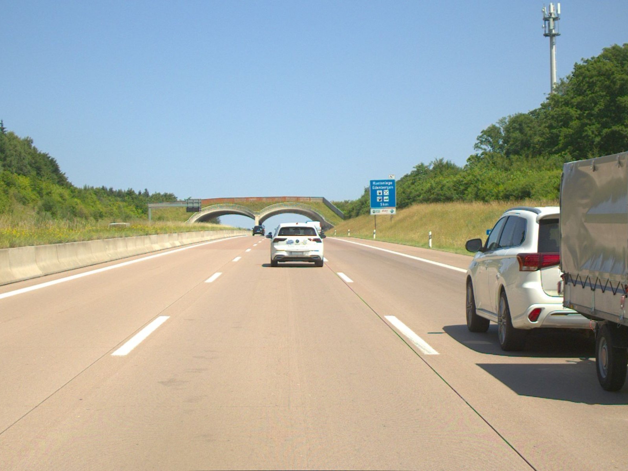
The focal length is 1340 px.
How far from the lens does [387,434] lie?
9.48 meters

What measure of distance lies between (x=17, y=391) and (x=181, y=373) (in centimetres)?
189

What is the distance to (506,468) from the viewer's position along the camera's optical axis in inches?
321

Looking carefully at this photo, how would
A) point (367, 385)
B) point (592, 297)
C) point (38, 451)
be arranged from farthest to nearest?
point (592, 297), point (367, 385), point (38, 451)

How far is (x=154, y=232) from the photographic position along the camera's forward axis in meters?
64.0

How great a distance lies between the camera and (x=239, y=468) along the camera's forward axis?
8181mm

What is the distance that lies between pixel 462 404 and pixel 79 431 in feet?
10.6

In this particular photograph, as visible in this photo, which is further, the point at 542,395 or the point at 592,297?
the point at 592,297

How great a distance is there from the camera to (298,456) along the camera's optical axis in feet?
28.3

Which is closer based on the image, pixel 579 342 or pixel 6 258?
pixel 579 342

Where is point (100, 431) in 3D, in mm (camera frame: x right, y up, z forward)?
(-1506, -1378, 9485)

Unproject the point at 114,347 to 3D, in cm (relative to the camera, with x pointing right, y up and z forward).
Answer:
(-235, -130, 1578)

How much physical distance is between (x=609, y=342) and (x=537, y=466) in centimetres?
603

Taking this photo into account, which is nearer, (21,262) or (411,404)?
(411,404)

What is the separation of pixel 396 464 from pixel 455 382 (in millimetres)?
4248

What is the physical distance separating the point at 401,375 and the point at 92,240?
3207 cm

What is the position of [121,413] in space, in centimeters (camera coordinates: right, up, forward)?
(-149, -137, 1039)

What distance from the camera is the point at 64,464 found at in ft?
27.3

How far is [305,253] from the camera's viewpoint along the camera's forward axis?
137 ft

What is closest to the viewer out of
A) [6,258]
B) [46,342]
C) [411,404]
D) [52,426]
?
[52,426]

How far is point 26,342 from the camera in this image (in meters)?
16.3

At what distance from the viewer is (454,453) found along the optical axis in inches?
345

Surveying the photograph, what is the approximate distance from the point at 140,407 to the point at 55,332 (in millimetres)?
7076
